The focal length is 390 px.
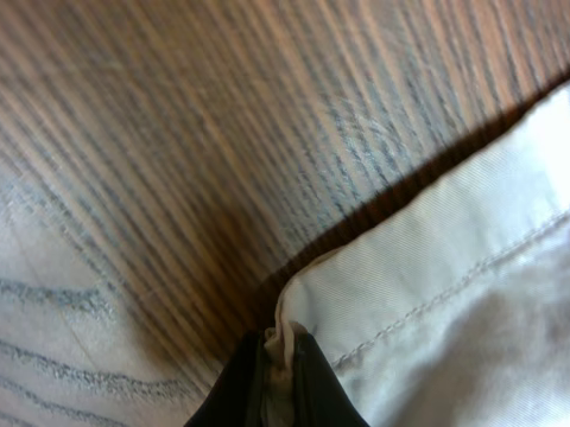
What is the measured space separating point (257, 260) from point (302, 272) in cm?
1.1

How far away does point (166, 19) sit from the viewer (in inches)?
2.89

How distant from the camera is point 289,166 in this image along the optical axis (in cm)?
8.5

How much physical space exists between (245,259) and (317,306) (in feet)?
0.072

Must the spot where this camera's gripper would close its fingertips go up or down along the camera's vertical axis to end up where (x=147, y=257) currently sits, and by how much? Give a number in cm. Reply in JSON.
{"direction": "up", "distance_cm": 2.4}

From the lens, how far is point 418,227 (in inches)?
3.75

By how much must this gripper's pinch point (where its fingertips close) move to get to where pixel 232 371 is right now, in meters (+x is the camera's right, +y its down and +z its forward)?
(-0.008, -0.005, -0.024)

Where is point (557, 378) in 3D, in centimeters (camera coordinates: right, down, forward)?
(8.2, 5.0, 11.6)

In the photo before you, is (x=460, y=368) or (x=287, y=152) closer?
(x=287, y=152)

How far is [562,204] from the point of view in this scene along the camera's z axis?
0.103 m

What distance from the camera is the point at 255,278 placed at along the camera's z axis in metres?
0.091

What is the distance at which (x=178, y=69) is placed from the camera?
76 millimetres

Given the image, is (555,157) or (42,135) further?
(555,157)

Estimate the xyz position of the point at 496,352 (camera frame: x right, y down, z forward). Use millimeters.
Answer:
(60, 40, 110)

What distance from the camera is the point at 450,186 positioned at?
9.4cm

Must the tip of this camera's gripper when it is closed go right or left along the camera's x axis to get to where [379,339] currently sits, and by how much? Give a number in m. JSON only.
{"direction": "right", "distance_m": 0.027}

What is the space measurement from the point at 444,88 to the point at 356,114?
0.021 metres

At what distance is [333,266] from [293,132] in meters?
0.033

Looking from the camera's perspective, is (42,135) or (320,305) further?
(320,305)

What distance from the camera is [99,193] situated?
0.080 m

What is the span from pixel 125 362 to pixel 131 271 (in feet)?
0.079

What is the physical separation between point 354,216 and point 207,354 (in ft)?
0.162

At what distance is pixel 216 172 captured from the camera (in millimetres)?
83

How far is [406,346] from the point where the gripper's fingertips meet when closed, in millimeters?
36

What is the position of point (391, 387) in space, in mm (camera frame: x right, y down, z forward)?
(30, 48, 107)
